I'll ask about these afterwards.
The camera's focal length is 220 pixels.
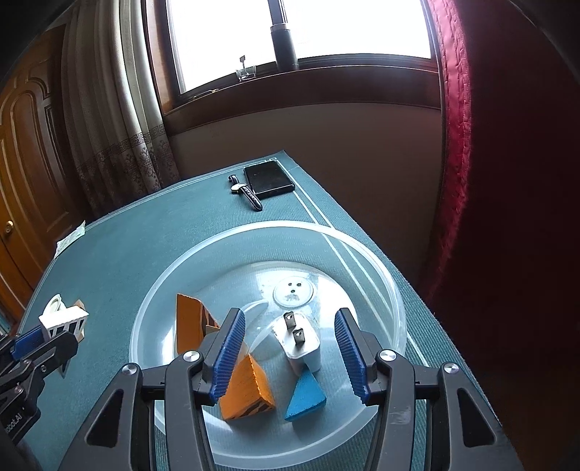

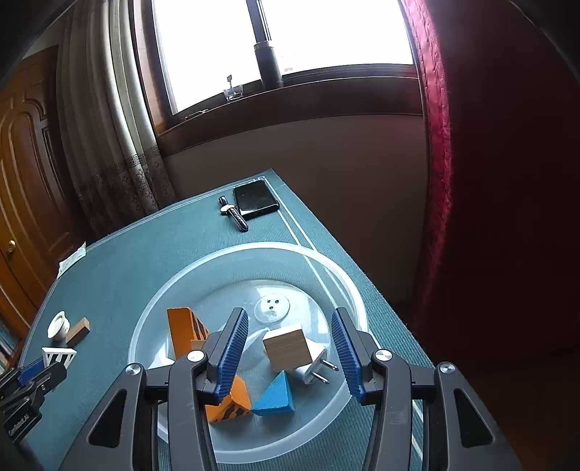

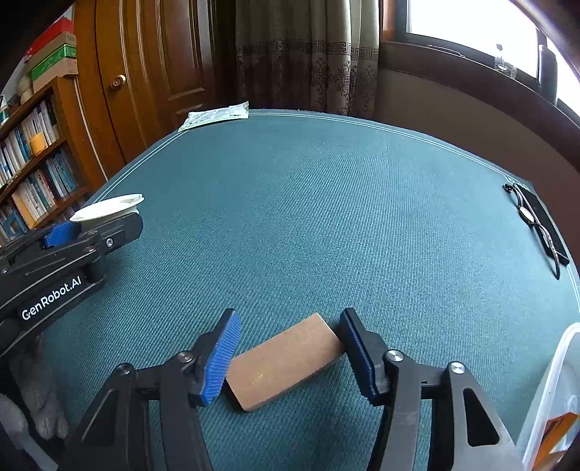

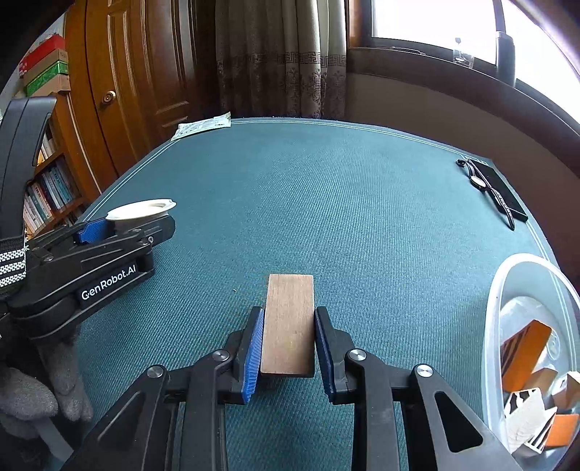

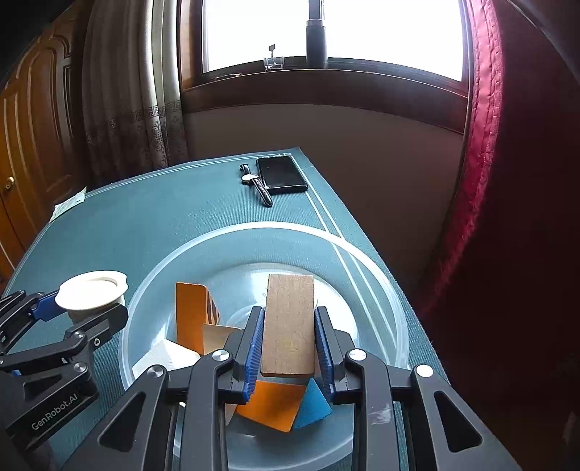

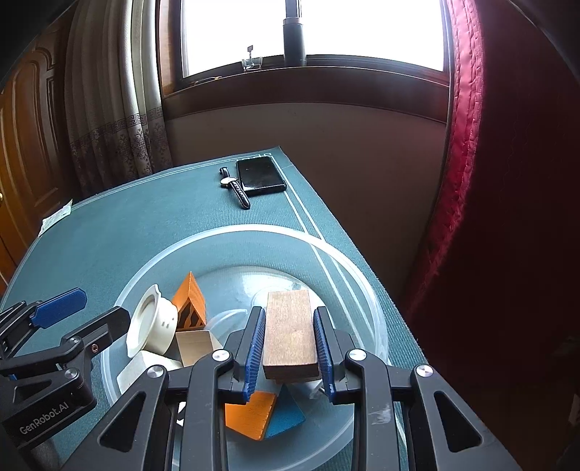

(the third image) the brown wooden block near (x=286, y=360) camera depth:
0.097 meters
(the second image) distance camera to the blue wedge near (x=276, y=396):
0.126 meters
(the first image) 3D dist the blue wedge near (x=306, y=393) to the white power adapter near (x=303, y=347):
0.028 meters
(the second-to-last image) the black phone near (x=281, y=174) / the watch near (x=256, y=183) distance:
0.068 meters
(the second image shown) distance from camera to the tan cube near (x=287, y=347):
0.149 meters
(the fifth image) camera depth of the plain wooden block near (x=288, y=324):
0.111 meters
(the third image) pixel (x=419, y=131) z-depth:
0.550 meters
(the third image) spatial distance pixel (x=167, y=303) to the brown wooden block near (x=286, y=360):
0.092 meters
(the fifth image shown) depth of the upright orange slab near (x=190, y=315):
0.160 meters
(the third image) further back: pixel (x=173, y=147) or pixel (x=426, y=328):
pixel (x=173, y=147)
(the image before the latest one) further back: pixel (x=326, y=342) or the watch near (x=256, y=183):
the watch near (x=256, y=183)
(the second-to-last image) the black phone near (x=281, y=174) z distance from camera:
0.390 meters
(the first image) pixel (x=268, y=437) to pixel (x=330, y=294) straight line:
0.133 meters
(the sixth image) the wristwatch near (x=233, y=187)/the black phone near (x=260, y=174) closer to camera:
the wristwatch
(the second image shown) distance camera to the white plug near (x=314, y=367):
0.150 meters
